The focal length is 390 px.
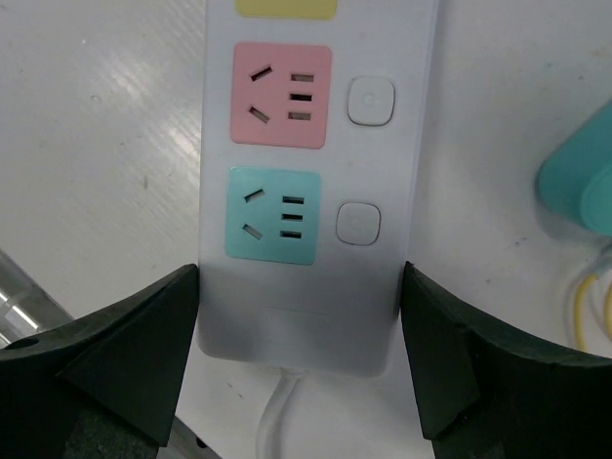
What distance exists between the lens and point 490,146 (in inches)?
6.20

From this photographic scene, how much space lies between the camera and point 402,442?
187 millimetres

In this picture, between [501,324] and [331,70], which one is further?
[331,70]

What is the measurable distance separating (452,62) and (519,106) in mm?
33

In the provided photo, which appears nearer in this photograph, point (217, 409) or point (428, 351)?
point (428, 351)

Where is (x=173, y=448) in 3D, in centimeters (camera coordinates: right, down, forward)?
(-6.8, 11.2, 19.7)

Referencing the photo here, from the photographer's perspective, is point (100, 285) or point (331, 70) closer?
point (331, 70)

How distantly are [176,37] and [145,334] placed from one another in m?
0.12

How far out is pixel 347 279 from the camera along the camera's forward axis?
13.3 cm

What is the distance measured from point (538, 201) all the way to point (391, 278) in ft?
0.26

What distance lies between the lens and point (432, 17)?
11.8cm

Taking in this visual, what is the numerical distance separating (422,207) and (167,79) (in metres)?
0.12

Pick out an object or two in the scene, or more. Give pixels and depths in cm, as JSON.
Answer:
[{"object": "rounded button", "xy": [371, 101], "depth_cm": 12.2}, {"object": "flat white plastic power strip", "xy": [412, 161], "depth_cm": 12.5}]

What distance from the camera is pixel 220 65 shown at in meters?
0.12

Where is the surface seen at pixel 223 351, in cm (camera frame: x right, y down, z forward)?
(-3.1, 4.5, 14.4)

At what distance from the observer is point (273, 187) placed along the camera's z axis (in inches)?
5.09

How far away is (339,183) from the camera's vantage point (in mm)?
127

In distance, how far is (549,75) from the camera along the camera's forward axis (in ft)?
0.49
